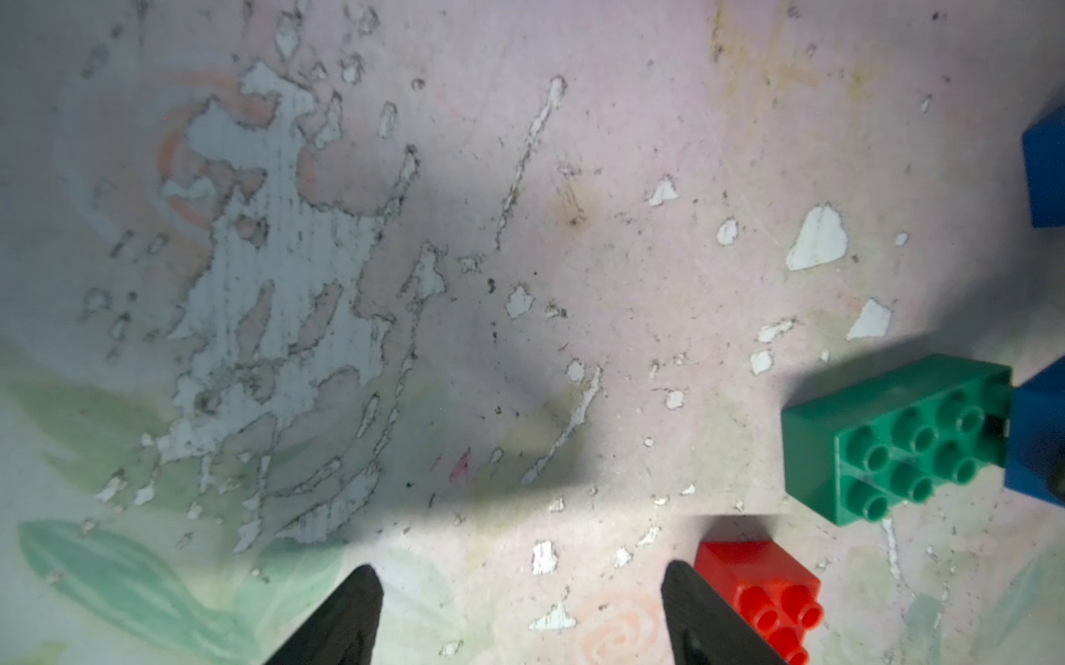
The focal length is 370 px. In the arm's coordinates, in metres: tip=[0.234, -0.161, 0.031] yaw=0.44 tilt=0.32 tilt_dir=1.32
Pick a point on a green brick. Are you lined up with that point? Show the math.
Green brick: at (904, 433)
Spot straight below the gripper: (507, 518)
Error right in the image ~ 0.114 m
Error up in the image ~ 0.026 m
Image right, in the arm's axes = (cos(yaw), sin(yaw)) = (cos(0.44), sin(0.44)) = (0.905, 0.426)
Image up, in the arm's axes = (-sin(yaw), cos(yaw)) = (-0.426, 0.905)
Move = error right * image right + error up * image up = 0.114 * (0.905, 0.426) + 0.026 * (-0.426, 0.905) = (0.092, 0.072) m
Goal = tip + move = (0.234, -0.161) + (0.092, 0.072) = (0.326, -0.089) m
Distance to move = sqrt(0.092**2 + 0.072**2) = 0.117 m
Lined up (within 0.02 m)? 0.117 >= 0.02, so no
